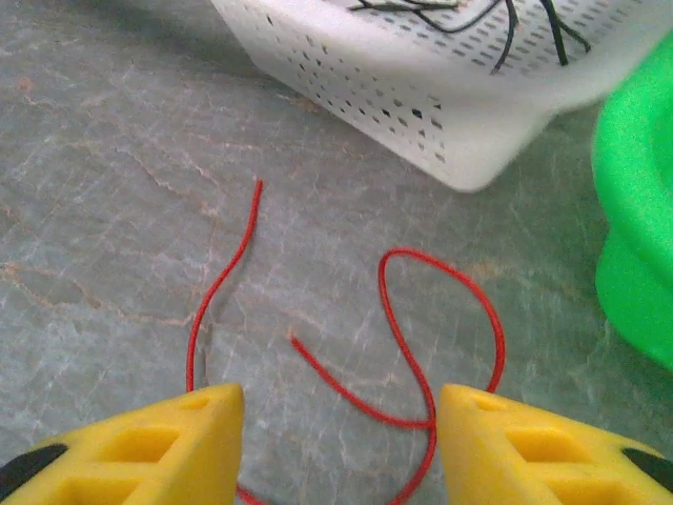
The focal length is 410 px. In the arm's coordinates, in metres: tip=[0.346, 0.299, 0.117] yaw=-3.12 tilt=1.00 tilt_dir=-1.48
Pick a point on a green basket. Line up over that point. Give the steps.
Green basket: pixel (634, 128)
Where the gripper would land: (367, 447)
Offset right in the image ~ 0.090 m
Offset up in the image ~ 0.075 m
Image right, in the arm's axes = (cos(yaw), sin(yaw)) = (cos(-3.12), sin(-3.12)) = (-1.000, -0.022)
Image up, in the arm's axes = (-sin(yaw), cos(yaw)) = (0.022, -1.000)
Move = offset right * image right + offset up * image up = 0.090 * (-1.000, -0.022) + 0.075 * (0.022, -1.000) = (-0.088, -0.077) m
Target = tip + move = (0.346, 0.299) + (-0.088, -0.077) = (0.258, 0.222) m
Length of the move = sqrt((-0.088)**2 + (-0.077)**2) = 0.117 m
Lined up before moving (within 0.02 m)? 0.117 >= 0.02, so no
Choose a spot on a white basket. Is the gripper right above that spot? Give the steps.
White basket: pixel (398, 68)
Where the gripper would land: (367, 447)
Offset right in the image ~ 0.021 m
Offset up in the image ~ 0.107 m
Image right, in the arm's axes = (cos(yaw), sin(yaw)) = (cos(-3.12), sin(-3.12)) = (-1.000, -0.022)
Image up, in the arm's axes = (-sin(yaw), cos(yaw)) = (0.022, -1.000)
Move = offset right * image right + offset up * image up = 0.021 * (-1.000, -0.022) + 0.107 * (0.022, -1.000) = (-0.019, -0.107) m
Target = tip + move = (0.346, 0.299) + (-0.019, -0.107) = (0.327, 0.192) m
Length of the move = sqrt((-0.019)**2 + (-0.107)**2) = 0.109 m
Lined up (within 0.02 m)? 0.109 >= 0.02, so no
